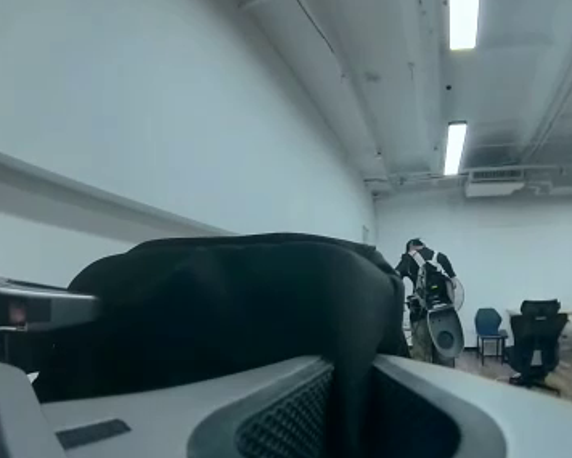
The 3D distance between pixel column 281, row 55 and pixel column 224, row 74 comes to 0.87 meters.
Seen from the camera, of pixel column 423, row 159 and pixel column 336, row 217 the further one is pixel column 423, row 159.
Seen from the camera, pixel column 567, row 306 lies at a depth of 2.05 meters.
The camera is separated from pixel column 362, row 140 by 2.97 meters.
By my estimate, pixel column 224, row 74 is 1.41 meters from the camera.
Looking at pixel column 281, row 55 and pixel column 371, row 137, what sits nearer the lens is pixel column 281, row 55.
The vector from pixel column 371, row 137 to pixel column 567, row 306 has a length of 4.14 meters.
